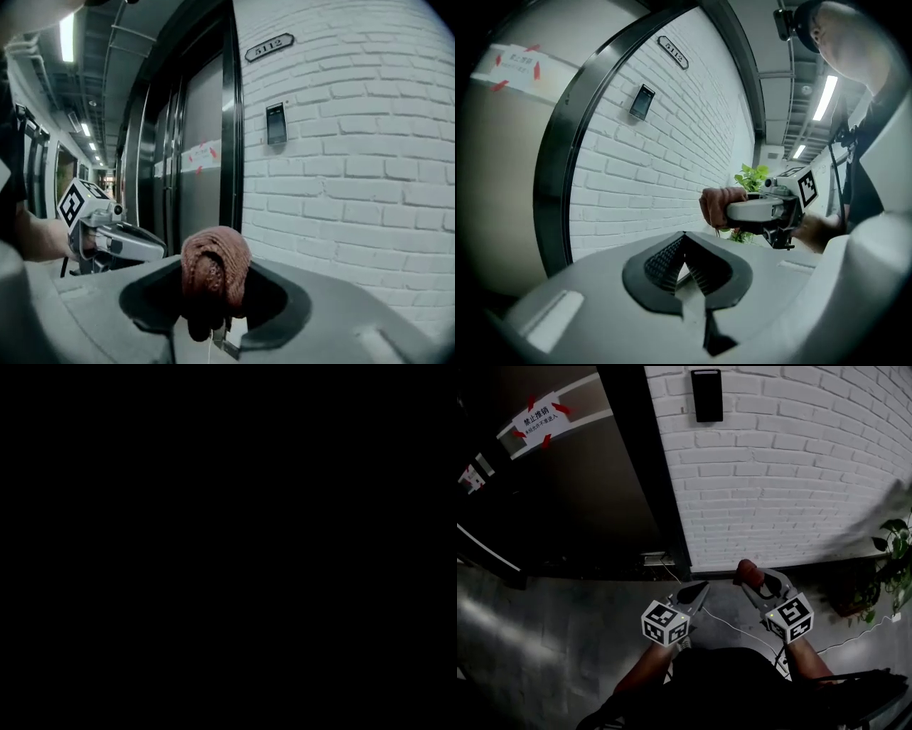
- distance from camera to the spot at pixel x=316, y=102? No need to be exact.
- 352 mm.
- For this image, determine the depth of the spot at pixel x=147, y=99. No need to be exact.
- 1894 mm.
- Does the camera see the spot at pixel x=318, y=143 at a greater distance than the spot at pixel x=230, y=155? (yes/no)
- No.
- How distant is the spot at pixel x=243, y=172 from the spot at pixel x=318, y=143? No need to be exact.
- 294 mm.
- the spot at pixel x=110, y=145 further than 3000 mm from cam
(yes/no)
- Yes.
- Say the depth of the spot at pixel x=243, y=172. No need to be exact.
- 526 mm.
